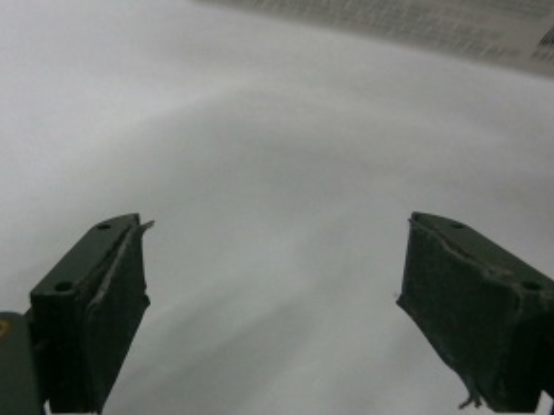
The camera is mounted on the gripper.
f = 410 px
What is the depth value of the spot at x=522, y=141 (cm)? Approximately 21.2 cm
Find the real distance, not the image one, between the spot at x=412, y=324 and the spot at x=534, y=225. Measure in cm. Approximately 7.9 cm
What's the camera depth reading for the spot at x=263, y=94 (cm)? Approximately 19.6 cm
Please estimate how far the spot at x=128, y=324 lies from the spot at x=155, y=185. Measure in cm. Approximately 7.9 cm
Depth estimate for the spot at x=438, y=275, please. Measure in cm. Approximately 8.8 cm
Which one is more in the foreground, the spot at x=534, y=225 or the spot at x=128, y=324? The spot at x=128, y=324
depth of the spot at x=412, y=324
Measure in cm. Approximately 14.1 cm
